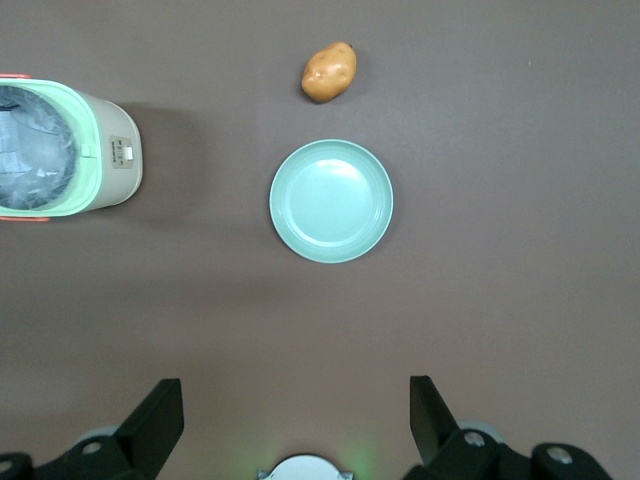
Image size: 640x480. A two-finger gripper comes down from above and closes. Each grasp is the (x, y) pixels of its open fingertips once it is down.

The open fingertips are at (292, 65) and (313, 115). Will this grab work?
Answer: No

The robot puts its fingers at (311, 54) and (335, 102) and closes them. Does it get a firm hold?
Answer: Yes

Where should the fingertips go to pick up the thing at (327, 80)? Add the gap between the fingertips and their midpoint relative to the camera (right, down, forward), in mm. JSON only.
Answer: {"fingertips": [[315, 49], [343, 99]], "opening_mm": 85, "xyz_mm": [8, -252, 584]}

